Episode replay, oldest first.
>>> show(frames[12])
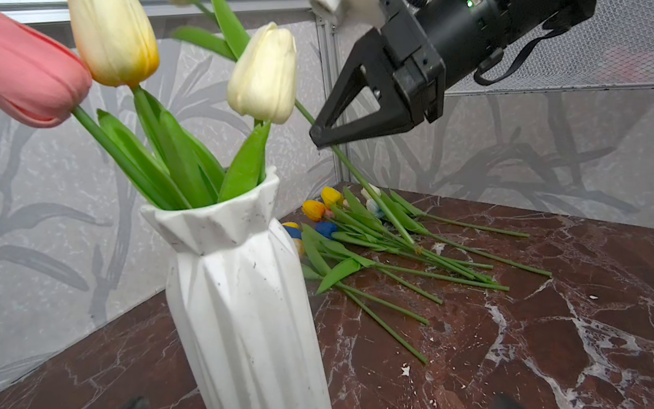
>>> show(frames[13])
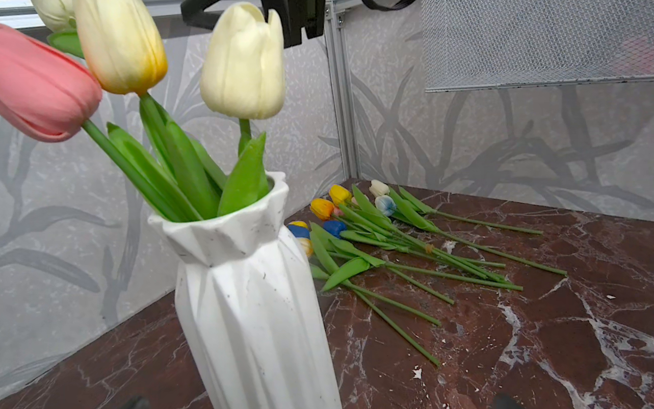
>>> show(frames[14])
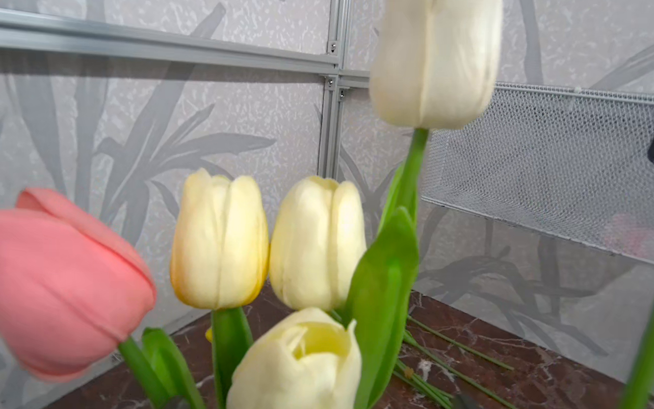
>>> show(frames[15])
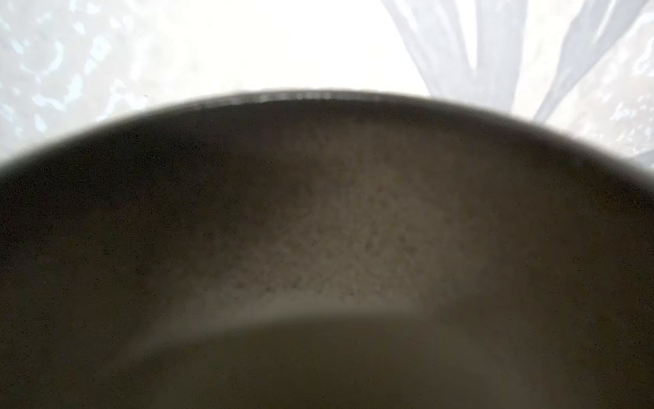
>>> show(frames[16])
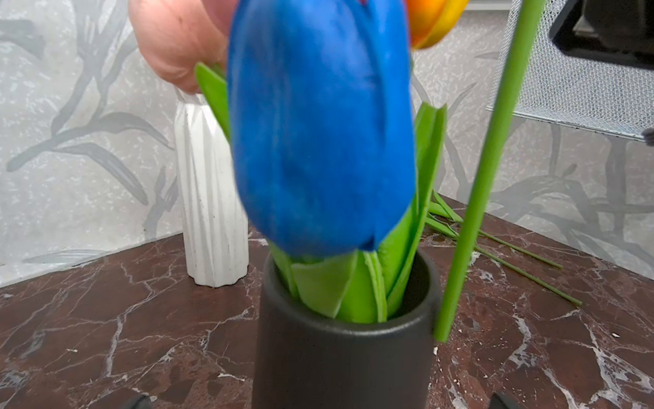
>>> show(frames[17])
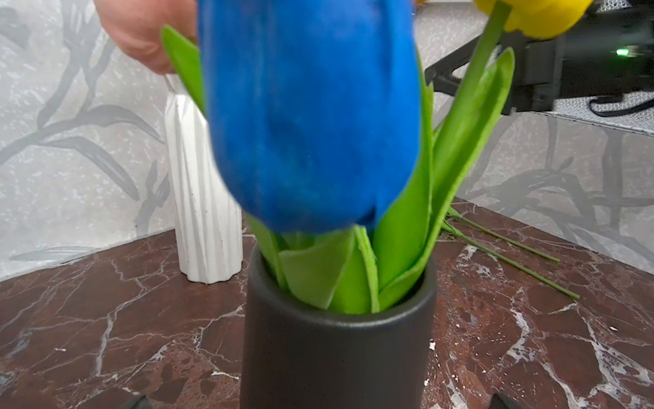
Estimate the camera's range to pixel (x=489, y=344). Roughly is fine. About 389 millimeters from the camera.
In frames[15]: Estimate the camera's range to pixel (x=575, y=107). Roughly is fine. Approximately 212 millimeters.
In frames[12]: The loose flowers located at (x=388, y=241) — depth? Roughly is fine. It's roughly 561 millimeters from the lens.
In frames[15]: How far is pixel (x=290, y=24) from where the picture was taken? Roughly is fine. Somewhere near 173 millimeters.
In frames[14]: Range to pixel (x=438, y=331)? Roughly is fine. It's roughly 585 millimeters from the lens.
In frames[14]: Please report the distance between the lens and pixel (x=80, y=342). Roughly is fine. 83 millimeters or so.
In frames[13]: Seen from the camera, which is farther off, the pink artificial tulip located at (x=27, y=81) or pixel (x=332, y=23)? Pixel (x=332, y=23) is further away.
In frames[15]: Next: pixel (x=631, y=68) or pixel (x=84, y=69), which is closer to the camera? Pixel (x=84, y=69), by the look of it.
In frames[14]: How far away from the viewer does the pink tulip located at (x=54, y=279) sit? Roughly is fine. That's 81 millimeters.
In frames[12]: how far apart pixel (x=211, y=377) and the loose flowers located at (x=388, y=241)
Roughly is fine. About 412 millimeters apart.
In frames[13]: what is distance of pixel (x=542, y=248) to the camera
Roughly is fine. Somewhere near 494 millimeters.
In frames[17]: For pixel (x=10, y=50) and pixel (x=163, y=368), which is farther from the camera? Pixel (x=10, y=50) is the more distant one.
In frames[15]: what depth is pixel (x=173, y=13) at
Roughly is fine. It's roughly 164 millimeters from the lens.
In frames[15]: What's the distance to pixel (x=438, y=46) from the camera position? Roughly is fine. Maybe 187 millimeters.
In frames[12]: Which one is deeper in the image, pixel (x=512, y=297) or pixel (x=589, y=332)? That would be pixel (x=512, y=297).
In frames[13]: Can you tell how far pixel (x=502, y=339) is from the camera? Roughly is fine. It's roughly 368 millimeters from the lens.
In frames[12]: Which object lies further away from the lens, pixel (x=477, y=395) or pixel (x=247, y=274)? Pixel (x=477, y=395) is farther.
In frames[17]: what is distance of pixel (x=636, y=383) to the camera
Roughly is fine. Looks like 359 millimeters.
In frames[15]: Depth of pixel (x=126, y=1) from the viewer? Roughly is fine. 160 millimeters.
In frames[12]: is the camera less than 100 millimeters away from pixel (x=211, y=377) no
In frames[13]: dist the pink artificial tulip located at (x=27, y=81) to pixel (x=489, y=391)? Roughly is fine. The distance is about 386 millimeters.
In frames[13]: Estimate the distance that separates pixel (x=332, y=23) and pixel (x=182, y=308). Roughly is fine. They're about 737 millimeters apart.
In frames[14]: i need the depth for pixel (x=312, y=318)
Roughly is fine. It's about 89 millimeters away.
